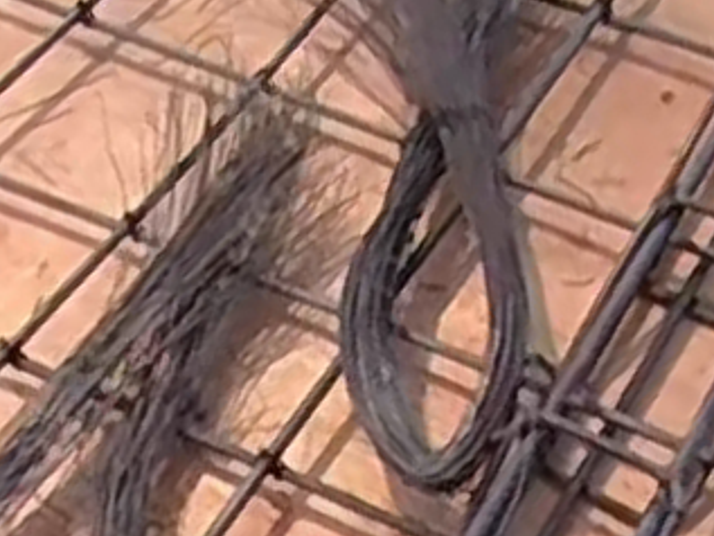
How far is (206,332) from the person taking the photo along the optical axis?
76.9 centimetres

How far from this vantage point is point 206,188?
0.80 m

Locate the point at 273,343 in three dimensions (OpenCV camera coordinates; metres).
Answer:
(-0.042, 0.038, 0.779)

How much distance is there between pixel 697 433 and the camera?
715 millimetres

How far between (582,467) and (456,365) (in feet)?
0.28

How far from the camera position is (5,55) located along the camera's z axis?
0.94 m

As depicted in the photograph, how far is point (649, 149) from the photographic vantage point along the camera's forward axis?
2.808ft

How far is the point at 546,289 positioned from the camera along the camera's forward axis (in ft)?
2.60

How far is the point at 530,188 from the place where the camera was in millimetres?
818

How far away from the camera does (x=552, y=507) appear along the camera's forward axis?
702 millimetres

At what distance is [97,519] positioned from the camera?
27.80 inches

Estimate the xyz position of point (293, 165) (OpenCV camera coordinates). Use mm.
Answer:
(-33, -53, 805)

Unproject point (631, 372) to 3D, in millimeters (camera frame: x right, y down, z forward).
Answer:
(136, 52, 767)
